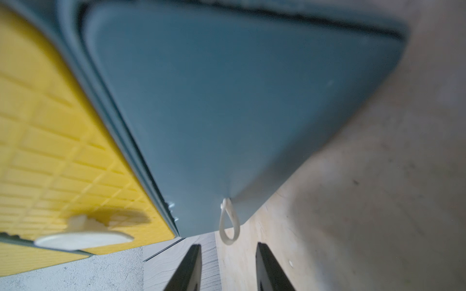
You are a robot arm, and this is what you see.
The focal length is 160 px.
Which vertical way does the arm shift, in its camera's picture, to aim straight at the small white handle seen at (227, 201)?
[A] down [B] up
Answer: B
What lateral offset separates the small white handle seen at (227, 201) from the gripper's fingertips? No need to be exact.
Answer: 2 mm left.
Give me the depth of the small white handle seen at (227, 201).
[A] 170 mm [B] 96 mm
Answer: B
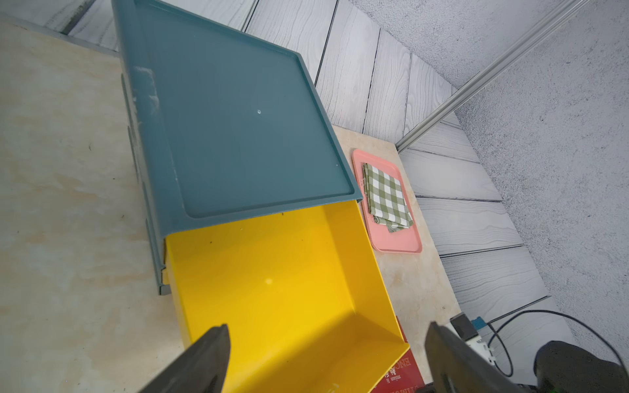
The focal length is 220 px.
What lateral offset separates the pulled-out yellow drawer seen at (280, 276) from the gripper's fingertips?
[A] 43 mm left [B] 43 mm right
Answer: A
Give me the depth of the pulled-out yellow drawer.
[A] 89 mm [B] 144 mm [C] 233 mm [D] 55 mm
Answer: C
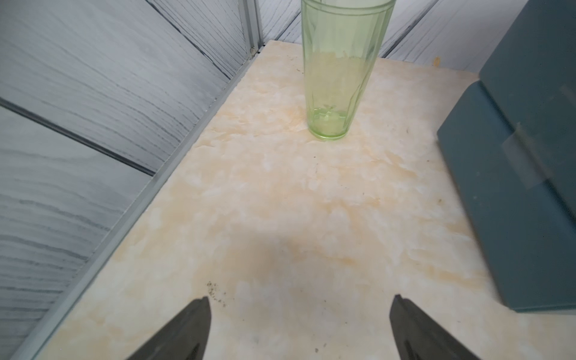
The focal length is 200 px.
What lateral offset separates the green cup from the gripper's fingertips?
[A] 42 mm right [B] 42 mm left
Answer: A
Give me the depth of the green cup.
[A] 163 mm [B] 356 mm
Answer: A
